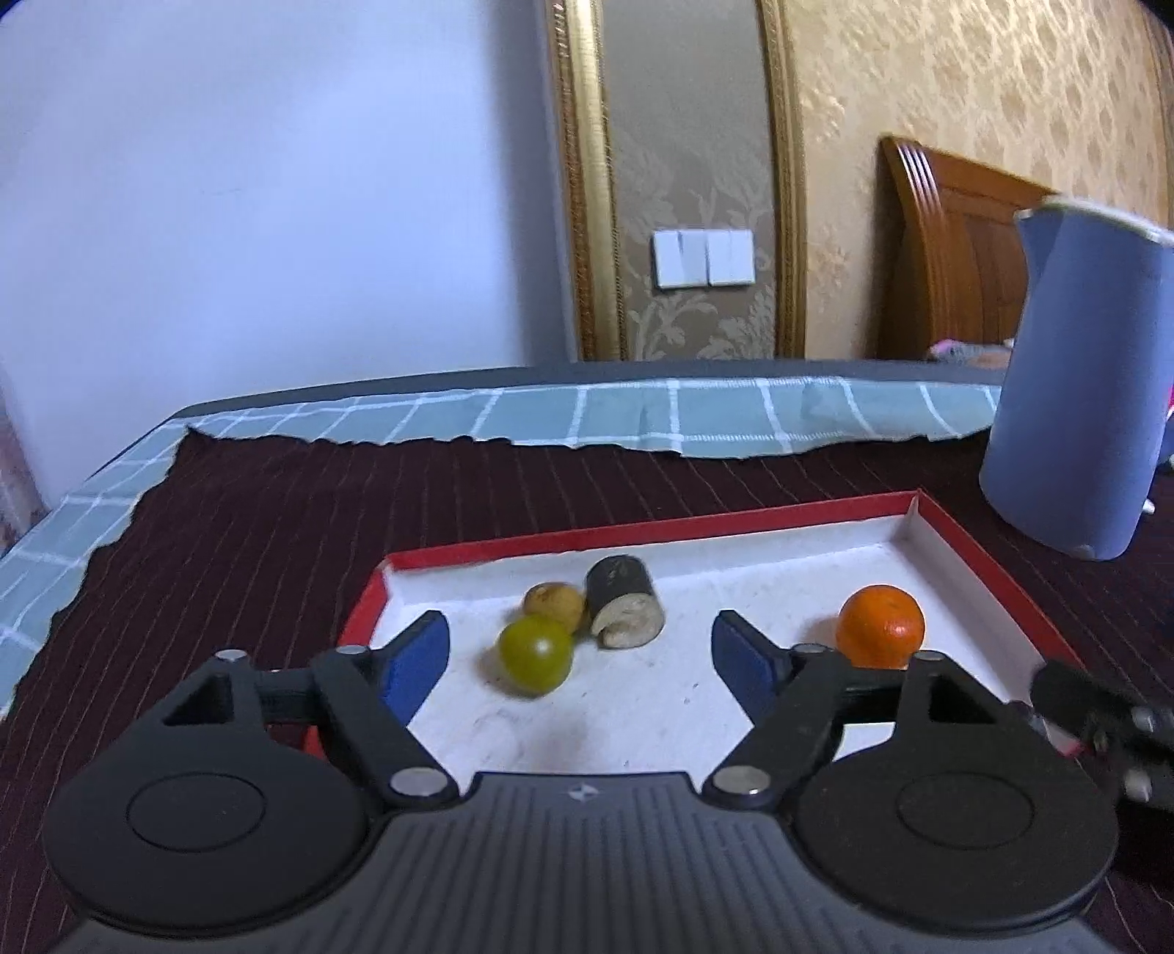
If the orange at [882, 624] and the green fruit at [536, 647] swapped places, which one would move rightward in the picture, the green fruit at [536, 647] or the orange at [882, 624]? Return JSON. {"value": "the green fruit"}
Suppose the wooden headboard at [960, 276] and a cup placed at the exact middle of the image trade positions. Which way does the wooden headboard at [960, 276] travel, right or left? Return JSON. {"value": "left"}
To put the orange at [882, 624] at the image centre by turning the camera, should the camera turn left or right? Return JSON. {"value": "right"}
